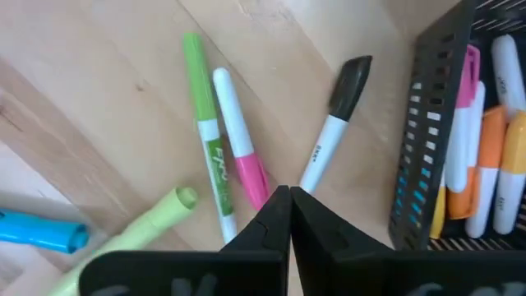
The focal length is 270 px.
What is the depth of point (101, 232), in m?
0.178
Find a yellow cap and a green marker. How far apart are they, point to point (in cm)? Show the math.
Yellow cap: at (514, 156), depth: about 15.3 cm
Green marker: at (192, 43), depth: about 14.4 cm
Offset across the image: about 19.3 cm
Depth offset = 15.3 - 14.4 = 0.9 cm
Total distance = sqrt(offset across the image^2 + depth offset^2) = sqrt(19.3^2 + 0.9^2) = 19.3 cm
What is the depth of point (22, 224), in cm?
15.8
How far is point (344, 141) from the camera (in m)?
0.169
